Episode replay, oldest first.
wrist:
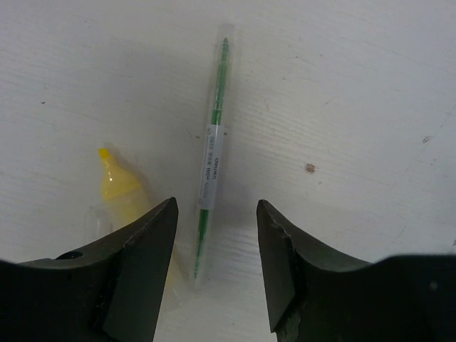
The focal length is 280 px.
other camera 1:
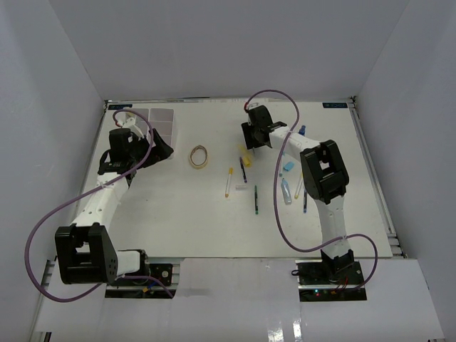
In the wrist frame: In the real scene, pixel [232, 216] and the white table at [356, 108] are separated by 9.7 cm, point to point.
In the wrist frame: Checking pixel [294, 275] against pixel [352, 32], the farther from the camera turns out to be pixel [352, 32].
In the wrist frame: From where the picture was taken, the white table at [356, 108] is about 16.2 cm away.
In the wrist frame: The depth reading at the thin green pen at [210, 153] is 16.1 cm.
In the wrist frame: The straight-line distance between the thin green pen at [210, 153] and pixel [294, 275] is 10.4 cm.
